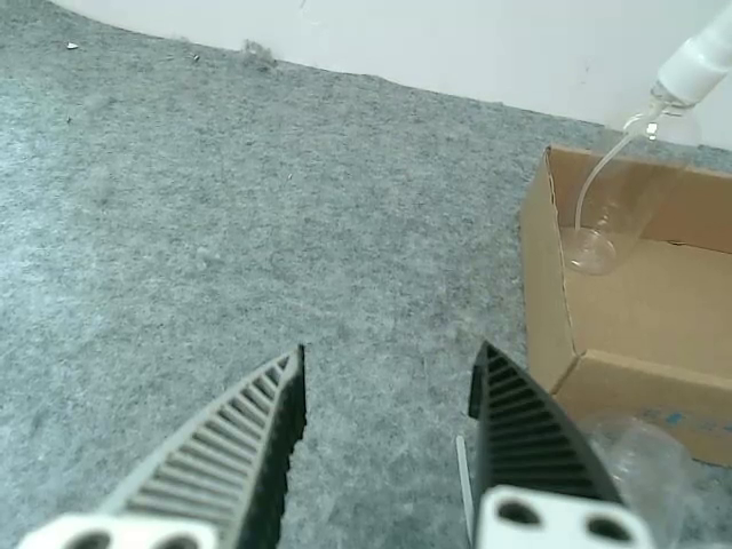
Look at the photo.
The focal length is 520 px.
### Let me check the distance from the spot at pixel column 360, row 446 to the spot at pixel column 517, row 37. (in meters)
They're about 0.412m apart.

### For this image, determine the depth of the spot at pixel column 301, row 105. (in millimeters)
Estimated at 464mm.

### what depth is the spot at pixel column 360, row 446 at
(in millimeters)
Somewhere near 275mm.

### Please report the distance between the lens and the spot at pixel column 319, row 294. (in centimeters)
Close to 33.3cm.

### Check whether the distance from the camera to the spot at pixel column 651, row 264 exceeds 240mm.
Yep

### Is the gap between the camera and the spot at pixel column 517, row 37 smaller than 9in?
Nope

